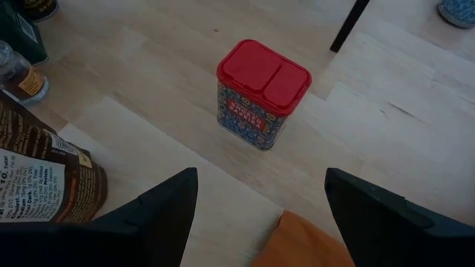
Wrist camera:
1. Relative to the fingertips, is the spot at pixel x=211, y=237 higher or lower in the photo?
lower
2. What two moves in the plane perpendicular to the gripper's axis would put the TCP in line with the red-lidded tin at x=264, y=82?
0.8 cm right, 2.8 cm up
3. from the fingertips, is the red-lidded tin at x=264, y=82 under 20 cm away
yes
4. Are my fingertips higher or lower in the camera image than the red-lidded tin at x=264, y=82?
lower
